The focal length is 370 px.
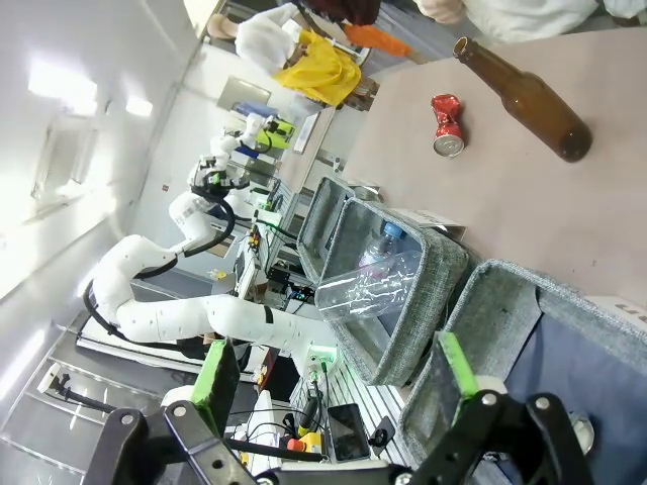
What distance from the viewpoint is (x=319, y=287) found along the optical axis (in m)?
0.71

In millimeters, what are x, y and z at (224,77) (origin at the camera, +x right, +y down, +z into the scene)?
(-1553, -2680, 5137)

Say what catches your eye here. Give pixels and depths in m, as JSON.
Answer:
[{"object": "red can", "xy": [446, 124], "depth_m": 0.558}, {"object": "Can basket", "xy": [495, 303], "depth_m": 0.359}]

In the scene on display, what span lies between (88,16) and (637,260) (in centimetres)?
357.4

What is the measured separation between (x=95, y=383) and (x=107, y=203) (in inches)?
84.49

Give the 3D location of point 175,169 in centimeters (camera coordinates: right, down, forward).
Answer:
(-226.5, -121.8, 516.4)

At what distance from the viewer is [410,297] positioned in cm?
42.9

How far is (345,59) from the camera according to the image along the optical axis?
2.42 meters

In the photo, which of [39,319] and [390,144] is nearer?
[390,144]

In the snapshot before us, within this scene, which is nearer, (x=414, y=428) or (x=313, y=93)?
(x=414, y=428)

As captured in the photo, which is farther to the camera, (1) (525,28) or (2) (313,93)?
(2) (313,93)

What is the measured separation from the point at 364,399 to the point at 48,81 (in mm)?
3031

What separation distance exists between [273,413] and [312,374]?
12.31 inches

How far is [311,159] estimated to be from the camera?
2417 mm

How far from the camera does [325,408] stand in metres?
0.98

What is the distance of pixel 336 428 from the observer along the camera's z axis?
724 mm

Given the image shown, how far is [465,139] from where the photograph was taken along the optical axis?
1.874 feet

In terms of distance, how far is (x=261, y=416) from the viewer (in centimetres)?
126.2
